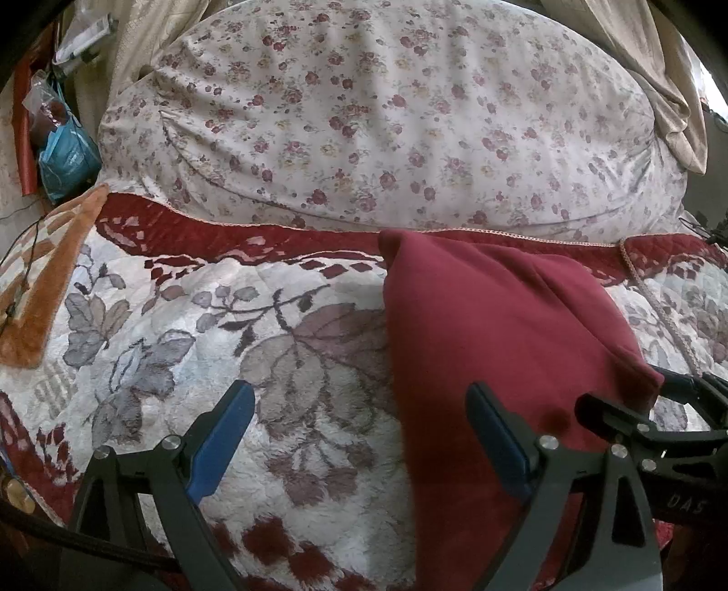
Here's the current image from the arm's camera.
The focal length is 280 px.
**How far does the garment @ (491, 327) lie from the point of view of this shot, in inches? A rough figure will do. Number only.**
6

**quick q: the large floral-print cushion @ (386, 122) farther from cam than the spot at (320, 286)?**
yes

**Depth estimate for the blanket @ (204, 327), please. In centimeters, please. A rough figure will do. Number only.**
24

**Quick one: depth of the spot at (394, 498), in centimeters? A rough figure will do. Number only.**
13

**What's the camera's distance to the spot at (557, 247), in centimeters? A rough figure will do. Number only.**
40

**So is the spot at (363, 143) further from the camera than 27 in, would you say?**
no

